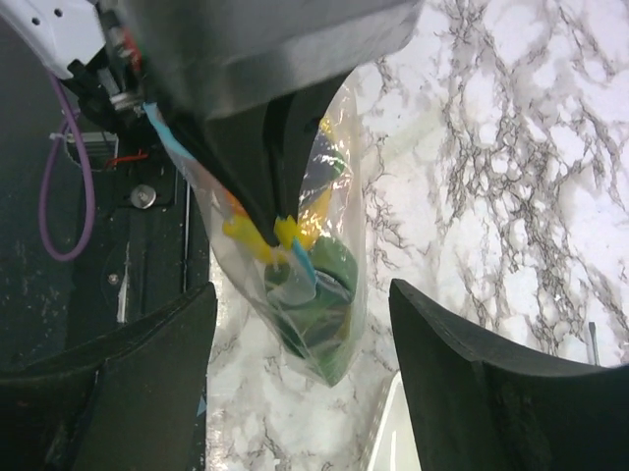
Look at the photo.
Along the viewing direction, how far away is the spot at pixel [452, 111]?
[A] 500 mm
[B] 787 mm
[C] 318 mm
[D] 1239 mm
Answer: A
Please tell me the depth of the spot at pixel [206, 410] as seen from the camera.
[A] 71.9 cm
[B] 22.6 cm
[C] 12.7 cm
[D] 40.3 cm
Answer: D
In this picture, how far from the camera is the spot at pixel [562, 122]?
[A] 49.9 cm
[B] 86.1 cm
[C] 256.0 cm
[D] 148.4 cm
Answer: A
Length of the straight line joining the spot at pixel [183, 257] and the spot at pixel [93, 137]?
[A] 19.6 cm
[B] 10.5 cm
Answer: A
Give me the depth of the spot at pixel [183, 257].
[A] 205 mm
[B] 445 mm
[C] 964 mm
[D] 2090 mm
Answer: B
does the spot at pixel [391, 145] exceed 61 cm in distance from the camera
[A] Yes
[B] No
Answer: B
